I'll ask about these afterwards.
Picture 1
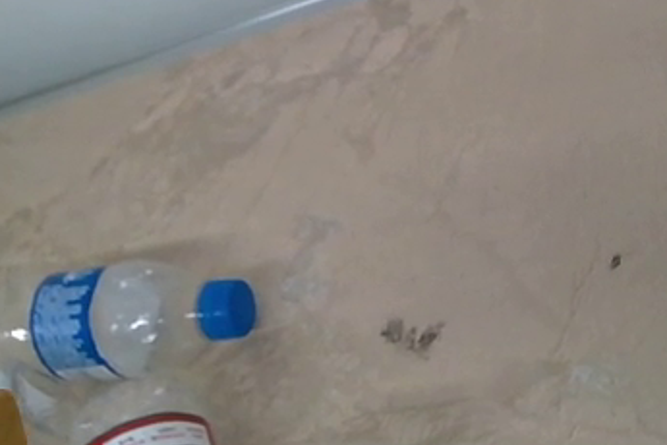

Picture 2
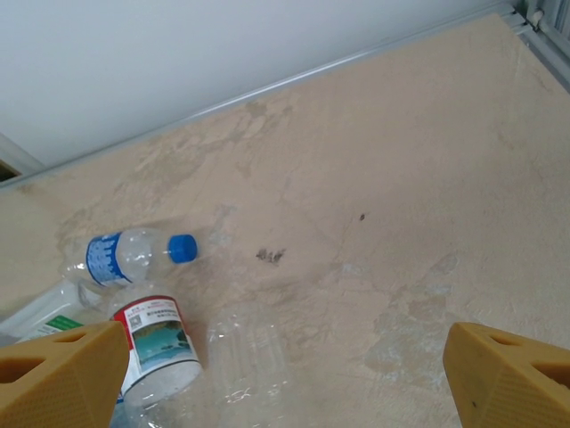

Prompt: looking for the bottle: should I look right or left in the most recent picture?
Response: left

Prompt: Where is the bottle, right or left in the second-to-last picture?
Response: left

